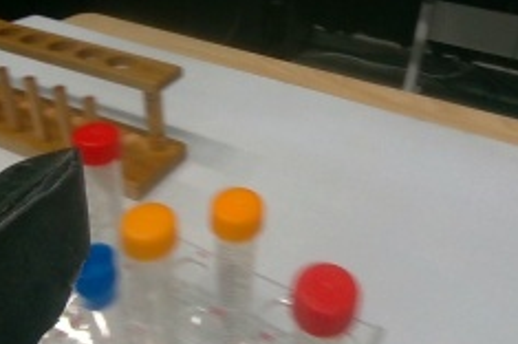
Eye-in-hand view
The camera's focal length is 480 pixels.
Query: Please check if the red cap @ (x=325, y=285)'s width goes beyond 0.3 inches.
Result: Yes
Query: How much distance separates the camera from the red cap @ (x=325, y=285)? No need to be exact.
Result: ~6 inches
